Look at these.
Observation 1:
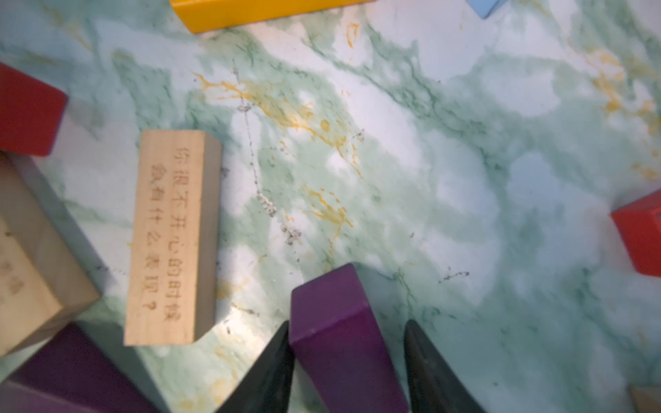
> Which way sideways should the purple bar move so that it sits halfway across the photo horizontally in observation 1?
Right
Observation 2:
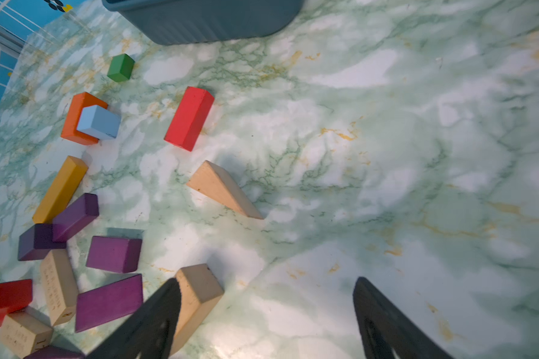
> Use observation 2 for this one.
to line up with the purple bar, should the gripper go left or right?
Left
